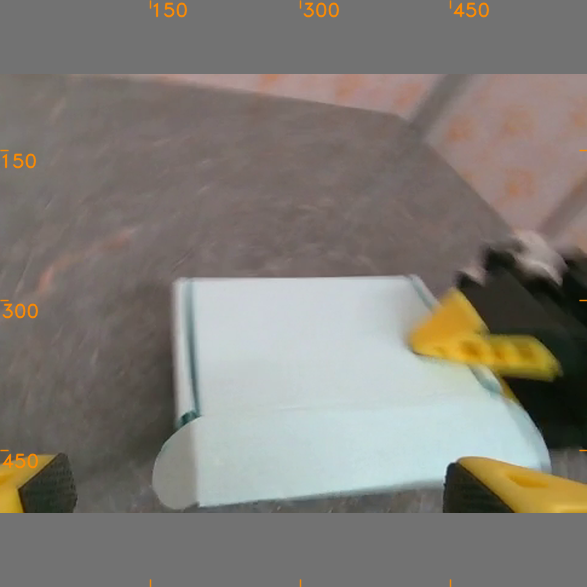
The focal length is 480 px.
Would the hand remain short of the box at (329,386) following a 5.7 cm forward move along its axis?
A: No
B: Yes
B: Yes
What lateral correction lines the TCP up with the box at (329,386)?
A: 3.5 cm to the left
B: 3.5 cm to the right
B: 3.5 cm to the right
